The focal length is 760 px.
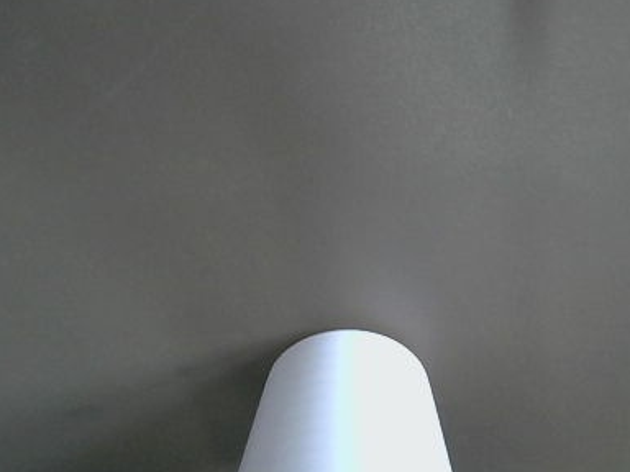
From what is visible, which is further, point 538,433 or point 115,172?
point 538,433

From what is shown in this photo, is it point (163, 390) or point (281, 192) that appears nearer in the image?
point (281, 192)

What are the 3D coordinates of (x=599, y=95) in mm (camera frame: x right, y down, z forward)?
(79, -39, 203)

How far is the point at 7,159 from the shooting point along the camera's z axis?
0.228m

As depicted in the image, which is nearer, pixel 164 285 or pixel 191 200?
pixel 191 200

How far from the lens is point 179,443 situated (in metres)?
0.308

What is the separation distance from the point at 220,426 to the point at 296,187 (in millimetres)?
118

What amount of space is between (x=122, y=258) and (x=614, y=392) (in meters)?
0.183

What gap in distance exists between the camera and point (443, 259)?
243mm

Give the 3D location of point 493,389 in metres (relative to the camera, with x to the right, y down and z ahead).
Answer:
(0.066, 0.057, 0.280)

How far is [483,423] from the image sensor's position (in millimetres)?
293

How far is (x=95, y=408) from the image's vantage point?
0.297 meters

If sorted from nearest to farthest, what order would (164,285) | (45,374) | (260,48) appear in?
(260,48) → (164,285) → (45,374)

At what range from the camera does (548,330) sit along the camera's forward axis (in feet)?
0.852

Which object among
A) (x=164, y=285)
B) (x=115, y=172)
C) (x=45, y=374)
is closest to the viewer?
(x=115, y=172)

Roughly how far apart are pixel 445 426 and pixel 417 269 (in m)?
0.081

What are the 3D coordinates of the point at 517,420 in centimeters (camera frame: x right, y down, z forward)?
(7.8, 7.1, 29.0)

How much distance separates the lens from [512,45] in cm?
19.6

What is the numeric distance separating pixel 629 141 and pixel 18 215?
0.184 metres

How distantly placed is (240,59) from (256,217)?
0.173 ft

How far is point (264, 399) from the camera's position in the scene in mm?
258

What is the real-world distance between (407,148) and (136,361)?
0.130m

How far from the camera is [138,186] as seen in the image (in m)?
0.231
